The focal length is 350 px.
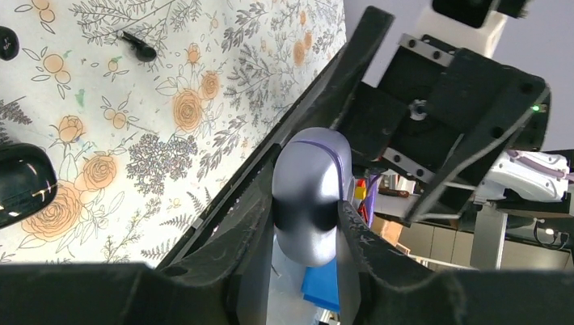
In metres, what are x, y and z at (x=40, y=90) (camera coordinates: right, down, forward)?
(-0.157, -0.046, 0.230)

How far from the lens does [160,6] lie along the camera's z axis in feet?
0.99

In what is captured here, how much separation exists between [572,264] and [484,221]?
14.534ft

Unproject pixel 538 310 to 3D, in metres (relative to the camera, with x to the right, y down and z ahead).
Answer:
(0.023, 0.014, 0.030)

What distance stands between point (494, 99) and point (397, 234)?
322.3 cm

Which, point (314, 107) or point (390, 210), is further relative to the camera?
point (390, 210)

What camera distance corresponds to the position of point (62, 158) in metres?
0.25

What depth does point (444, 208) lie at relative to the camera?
8.74 inches

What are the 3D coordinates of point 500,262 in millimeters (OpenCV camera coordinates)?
(625, 292, 972)

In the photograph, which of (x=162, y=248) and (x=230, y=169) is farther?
(x=230, y=169)

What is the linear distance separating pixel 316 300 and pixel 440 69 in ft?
1.77

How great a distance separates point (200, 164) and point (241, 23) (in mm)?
171

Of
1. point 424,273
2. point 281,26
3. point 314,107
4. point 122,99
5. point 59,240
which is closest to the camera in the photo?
point 424,273

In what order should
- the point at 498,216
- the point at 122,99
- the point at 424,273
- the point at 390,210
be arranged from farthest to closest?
the point at 390,210, the point at 498,216, the point at 122,99, the point at 424,273

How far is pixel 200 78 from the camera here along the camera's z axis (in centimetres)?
35.9

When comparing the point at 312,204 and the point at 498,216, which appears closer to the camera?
the point at 312,204

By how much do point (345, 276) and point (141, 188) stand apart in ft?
0.86

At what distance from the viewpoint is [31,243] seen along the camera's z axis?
237mm

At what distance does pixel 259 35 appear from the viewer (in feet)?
1.46

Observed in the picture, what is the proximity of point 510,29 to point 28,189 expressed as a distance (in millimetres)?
750

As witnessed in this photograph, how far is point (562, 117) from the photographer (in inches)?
26.70

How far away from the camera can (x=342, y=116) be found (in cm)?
26.2

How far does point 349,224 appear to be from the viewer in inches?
4.32
